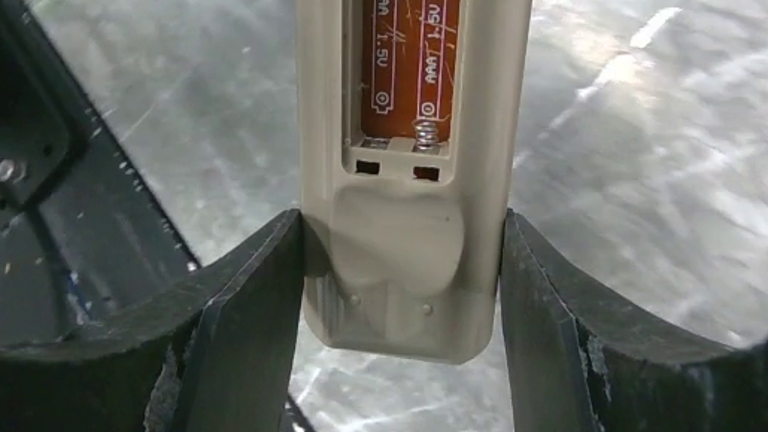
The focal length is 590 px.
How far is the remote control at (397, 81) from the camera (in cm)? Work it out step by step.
Actual size ≈ 4.6 cm
Edges: (298, 81), (522, 81)
Size in pixels = 522 - 298 = 224 px
Distance from the camera = focal length * actual size / size in pixels = 590 * 4.6 / 224 = 12.1 cm
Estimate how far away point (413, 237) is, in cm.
12.9
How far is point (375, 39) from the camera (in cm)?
12.0
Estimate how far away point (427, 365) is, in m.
0.225
